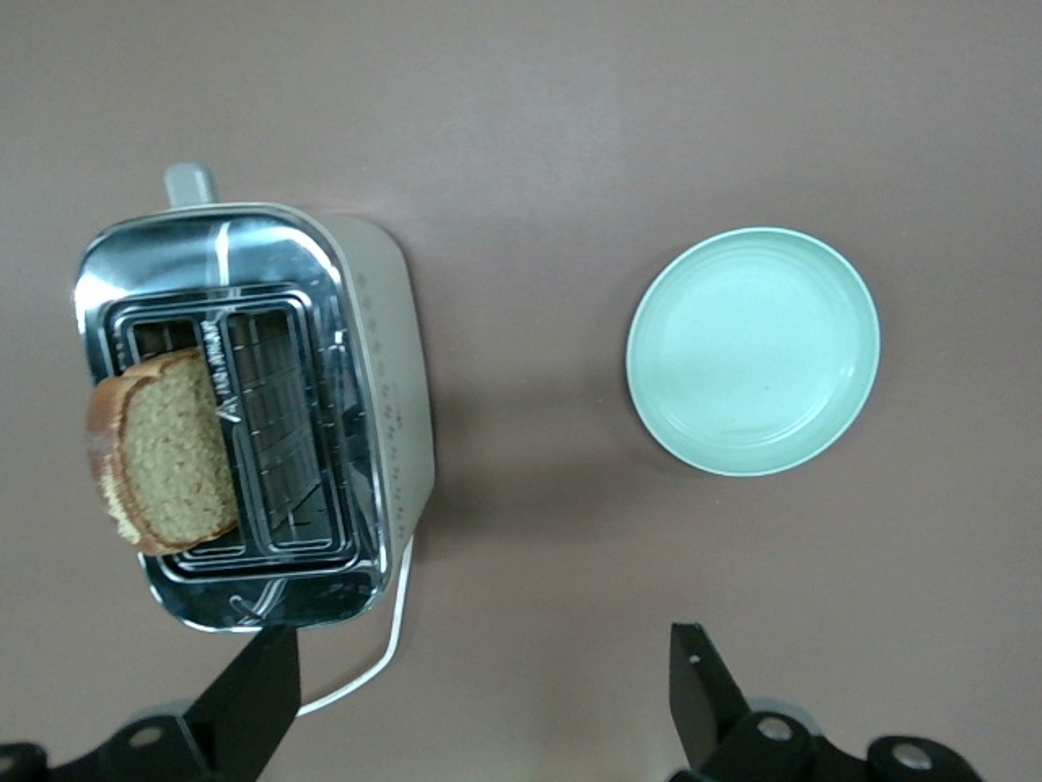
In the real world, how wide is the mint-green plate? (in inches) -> 7.9
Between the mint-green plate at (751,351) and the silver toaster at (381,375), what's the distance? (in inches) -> 11.9
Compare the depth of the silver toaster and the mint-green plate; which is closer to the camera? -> silver toaster
